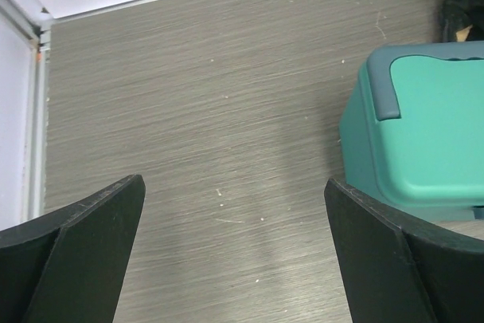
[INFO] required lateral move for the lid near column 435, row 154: Right.
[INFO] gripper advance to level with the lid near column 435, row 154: 7.5 centimeters.
